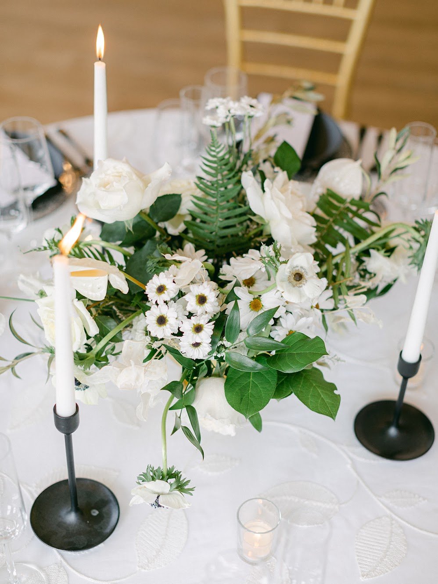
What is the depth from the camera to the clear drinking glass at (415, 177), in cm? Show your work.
Edge pixels: (423, 122), (402, 219)
Actual span parallel to the image plane: about 21.3 cm
Span in the image = sqrt((423 - 402)^2 + (219 - 122)^2) = 99 px
Focal length: about 640 px
Depth = focal length * actual span / span in the image = 640 * 21.3 / 99 = 137.7 cm
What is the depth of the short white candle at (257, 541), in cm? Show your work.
Edge pixels: (257, 520), (257, 562)
Actual span parallel to the image plane: about 5.5 cm
Span in the image = 562 - 520 = 42 px
Depth = focal length * actual span / span in the image = 640 * 5.5 / 42 = 83.8 cm
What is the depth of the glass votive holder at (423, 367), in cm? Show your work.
Edge pixels: (423, 338), (423, 383)
Actual span parallel to the image plane: about 8.1 cm
Span in the image = 383 - 338 = 45 px
Depth = focal length * actual span / span in the image = 640 * 8.1 / 45 = 115.2 cm
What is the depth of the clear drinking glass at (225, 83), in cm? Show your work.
Edge pixels: (203, 83), (247, 83)
Actual span parallel to the image plane: about 10.9 cm
Span in the image = 247 - 203 = 44 px
Depth = focal length * actual span / span in the image = 640 * 10.9 / 44 = 158.5 cm
